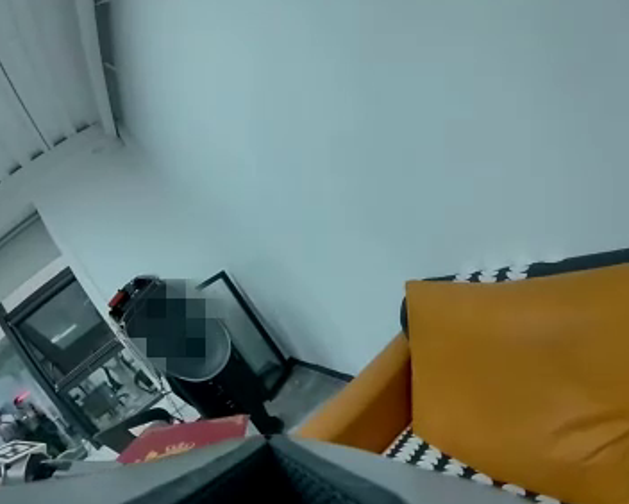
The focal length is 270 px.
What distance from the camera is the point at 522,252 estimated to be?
1.691 ft

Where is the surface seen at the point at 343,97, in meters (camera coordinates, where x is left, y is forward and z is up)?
(-0.079, 0.643, 0.380)

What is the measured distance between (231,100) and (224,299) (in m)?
1.431

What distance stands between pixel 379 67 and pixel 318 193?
42.2cm

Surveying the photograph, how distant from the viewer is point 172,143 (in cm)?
147.5

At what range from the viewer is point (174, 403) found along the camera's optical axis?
1.837m

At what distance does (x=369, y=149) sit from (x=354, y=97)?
128 mm

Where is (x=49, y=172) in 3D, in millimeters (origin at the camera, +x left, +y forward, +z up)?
(2207, 1671, 788)

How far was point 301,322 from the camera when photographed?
1.511 metres

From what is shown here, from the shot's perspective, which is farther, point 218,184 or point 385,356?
point 218,184

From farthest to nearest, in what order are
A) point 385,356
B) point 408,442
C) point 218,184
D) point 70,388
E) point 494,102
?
point 70,388 → point 218,184 → point 385,356 → point 408,442 → point 494,102

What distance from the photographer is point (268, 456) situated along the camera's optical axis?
0.086 metres

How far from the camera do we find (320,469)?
7.0 centimetres

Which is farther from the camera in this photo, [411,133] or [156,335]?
[156,335]

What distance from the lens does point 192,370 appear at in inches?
35.56

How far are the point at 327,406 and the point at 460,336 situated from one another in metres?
0.361

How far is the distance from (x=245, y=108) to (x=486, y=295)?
90.9 cm

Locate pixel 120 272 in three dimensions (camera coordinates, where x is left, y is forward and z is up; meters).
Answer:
(1.524, 1.815, -0.121)

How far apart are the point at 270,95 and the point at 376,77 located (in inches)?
14.32

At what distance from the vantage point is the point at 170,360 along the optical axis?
0.911 meters

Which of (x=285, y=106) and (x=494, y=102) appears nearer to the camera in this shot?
(x=494, y=102)

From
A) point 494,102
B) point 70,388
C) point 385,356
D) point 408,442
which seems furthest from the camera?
point 70,388

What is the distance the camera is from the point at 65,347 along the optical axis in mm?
1661
